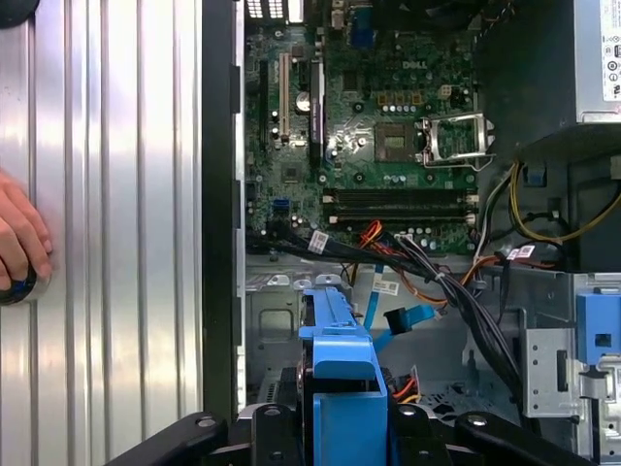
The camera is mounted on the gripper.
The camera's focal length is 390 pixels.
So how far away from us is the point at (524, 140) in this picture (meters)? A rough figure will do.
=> Roughly 0.33 m
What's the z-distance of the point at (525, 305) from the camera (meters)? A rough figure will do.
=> Roughly 0.32 m
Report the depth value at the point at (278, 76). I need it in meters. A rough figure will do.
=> Roughly 0.40 m
